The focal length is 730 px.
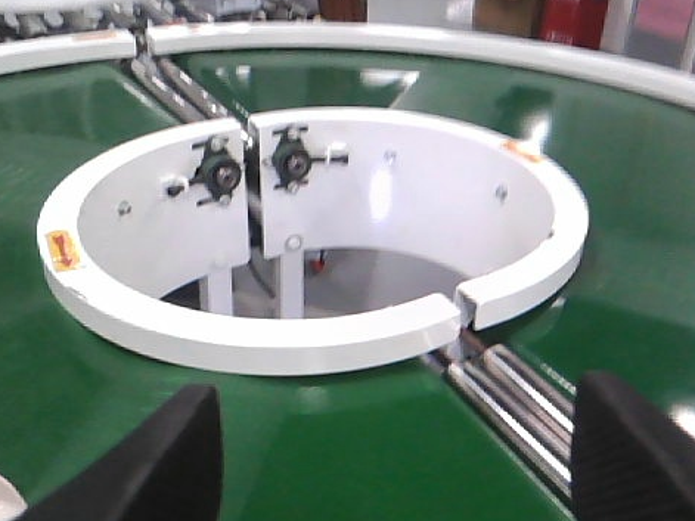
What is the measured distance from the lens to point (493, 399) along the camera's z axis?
644mm

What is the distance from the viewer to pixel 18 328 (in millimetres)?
720

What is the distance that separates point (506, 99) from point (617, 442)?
1336mm

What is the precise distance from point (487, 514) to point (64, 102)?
3.361ft

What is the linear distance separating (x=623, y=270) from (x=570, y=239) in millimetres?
85

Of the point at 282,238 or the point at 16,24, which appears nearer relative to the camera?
the point at 282,238

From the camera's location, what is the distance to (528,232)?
0.94 metres

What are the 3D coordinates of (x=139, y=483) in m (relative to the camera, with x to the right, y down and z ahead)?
(-0.024, 0.026, 0.087)

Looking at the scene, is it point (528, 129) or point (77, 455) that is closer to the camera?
point (77, 455)

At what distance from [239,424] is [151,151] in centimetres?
50.7

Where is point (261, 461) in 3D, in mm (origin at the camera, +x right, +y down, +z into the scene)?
(-66, 157, 579)

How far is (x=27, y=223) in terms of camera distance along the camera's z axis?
35.19 inches

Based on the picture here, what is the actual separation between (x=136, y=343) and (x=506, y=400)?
33.7 centimetres

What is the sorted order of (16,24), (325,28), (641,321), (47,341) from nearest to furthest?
(47,341) → (641,321) → (325,28) → (16,24)

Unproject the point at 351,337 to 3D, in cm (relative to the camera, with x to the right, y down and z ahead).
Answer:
(0.4, 6.8, 65.2)

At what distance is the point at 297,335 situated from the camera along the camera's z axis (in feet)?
2.14

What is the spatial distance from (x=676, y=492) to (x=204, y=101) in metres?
1.28

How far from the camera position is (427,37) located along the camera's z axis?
1619 millimetres

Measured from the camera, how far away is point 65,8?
1831 millimetres

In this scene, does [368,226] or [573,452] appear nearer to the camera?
[573,452]

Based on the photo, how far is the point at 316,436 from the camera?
1.972ft

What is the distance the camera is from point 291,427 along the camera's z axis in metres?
0.61

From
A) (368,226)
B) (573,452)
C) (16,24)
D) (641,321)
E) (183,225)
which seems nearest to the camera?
(573,452)
